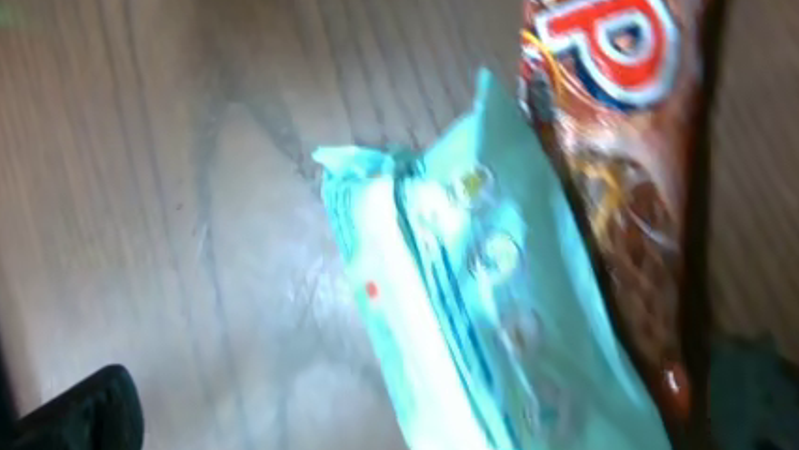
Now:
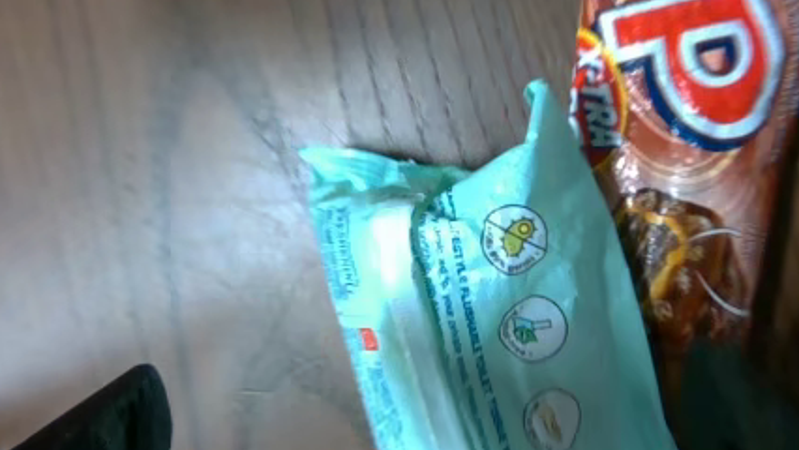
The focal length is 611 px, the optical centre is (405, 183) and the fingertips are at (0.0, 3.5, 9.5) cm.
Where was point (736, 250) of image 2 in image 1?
[660, 192]
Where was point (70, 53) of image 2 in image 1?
[126, 101]
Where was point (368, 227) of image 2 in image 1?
[364, 198]
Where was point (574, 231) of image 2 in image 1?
[521, 179]
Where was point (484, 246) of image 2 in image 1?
[450, 196]
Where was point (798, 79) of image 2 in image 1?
[694, 52]
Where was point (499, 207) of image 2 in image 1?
[459, 164]
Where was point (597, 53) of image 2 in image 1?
[536, 48]
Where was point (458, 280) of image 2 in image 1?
[435, 227]
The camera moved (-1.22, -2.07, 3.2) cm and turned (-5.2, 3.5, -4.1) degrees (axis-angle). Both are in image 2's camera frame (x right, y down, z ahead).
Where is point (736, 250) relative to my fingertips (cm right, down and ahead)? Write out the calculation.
Match in image 1: (660, 192)
Lens distortion: small
Without the rotation = (660, 192) rotated by (5.2, -3.5, 4.1) degrees = (618, 153)
Parallax in x = 618 - 736 = -118 px
Pixels from centre = 618 - 405 = 213 px
Depth = (focal length × move right - pixels from centre × move ahead) / parallax = (611 × (-1.22) - 213 × 3.2) / (-118) = (-745.42 - 681.6) / (-118) = -1427.02 / (-118) = 12.1 cm
Right of the camera = (x - centre x) × depth / focal length = (736 - 405) × 12.1 / 611 = 6.6 cm
Down from the camera = (y - centre y) × depth / focal length = (250 - 183) × 12.1 / 611 = 1.3 cm
From the fingertips = (right, down, depth) - fingertips = (6.6, 1.3, 12.1) - (0.0, 3.5, 9.5) = (6.6, -2.2, 2.6) cm
Between the fingers? no
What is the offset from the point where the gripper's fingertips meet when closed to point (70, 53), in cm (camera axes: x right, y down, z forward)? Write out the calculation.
Match in image 1: (126, 101)
Lens distortion: small
Without the rotation = (126, 101) rotated by (5.2, -3.5, 4.1) degrees = (83, 18)
Parallax in y = 18 - 53 = -35 px
Pixels from centre = 18 - 183 = -165 px
Depth = (focal length × move down - pixels from centre × move ahead) / parallax = (611 × (-2.07) - (-165) × 3.2) / (-35) = (-1264.77 - (-528)) / (-35) = -736.77 / (-35) = 21.1 cm
Right of the camera ≈ -11.7 cm
Down from the camera ≈ -4.5 cm
From the fingertips = (right, down, depth) - fingertips = (-11.7, -4.5, 21.1) - (0.0, 3.5, 9.5) = (-11.7, -8.0, 11.6) cm
Between the fingers? no
